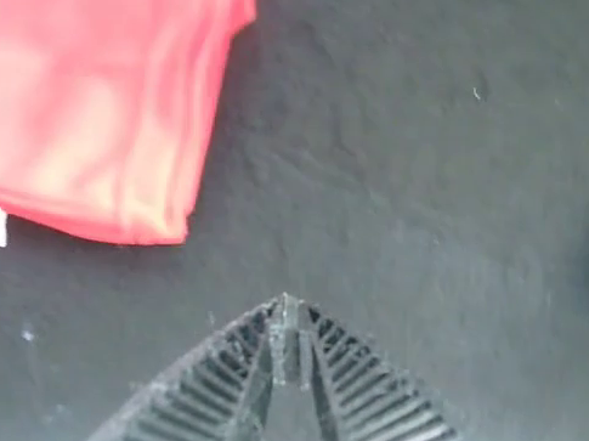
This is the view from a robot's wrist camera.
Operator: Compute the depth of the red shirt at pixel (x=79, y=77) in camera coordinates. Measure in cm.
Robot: roughly 21.1 centimeters
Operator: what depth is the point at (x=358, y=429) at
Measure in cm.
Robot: roughly 8.6 centimeters
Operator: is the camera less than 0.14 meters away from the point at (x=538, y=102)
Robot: no
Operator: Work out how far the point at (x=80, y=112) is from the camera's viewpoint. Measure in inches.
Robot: roughly 8.3 inches
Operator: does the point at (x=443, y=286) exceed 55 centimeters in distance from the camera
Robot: no
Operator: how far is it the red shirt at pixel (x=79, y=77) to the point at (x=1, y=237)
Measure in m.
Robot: roughly 0.073 meters
